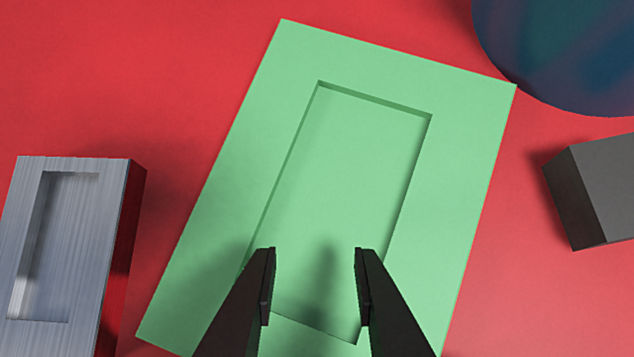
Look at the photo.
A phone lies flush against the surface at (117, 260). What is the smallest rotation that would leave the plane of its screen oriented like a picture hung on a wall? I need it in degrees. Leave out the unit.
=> 0
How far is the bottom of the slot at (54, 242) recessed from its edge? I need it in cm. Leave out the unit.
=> 0.5
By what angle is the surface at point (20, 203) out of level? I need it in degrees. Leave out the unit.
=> 0
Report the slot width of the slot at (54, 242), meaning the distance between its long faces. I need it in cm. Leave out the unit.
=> 1.9
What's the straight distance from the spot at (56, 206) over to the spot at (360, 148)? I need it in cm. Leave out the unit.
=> 10.2
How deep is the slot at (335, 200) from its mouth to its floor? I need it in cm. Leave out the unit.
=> 0.4
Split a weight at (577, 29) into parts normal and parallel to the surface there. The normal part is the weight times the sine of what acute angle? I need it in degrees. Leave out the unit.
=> 0
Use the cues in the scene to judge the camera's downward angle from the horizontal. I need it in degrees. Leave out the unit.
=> 72
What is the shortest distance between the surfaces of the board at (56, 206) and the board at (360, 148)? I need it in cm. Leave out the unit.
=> 0.9
